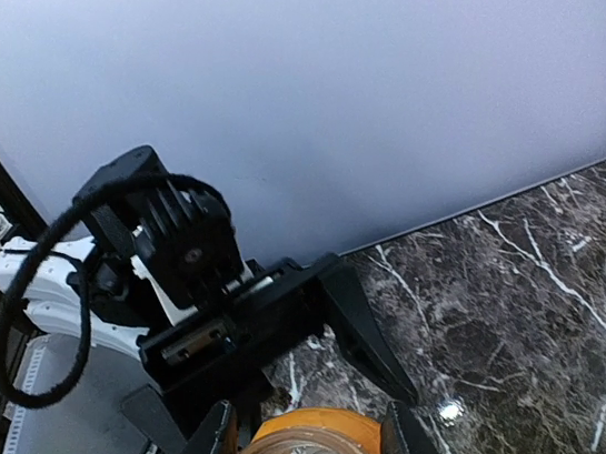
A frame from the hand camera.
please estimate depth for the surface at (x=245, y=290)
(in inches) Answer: Approximately 7.7 in.
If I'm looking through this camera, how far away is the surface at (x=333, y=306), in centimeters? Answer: Its depth is about 18.6 cm.
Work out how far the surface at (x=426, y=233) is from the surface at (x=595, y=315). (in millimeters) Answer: Around 263 mm.
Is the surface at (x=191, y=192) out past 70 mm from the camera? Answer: Yes.
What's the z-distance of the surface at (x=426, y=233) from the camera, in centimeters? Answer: Somewhere near 52.8 cm.
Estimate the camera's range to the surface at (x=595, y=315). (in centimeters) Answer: It's roughly 33.7 cm from the lens.
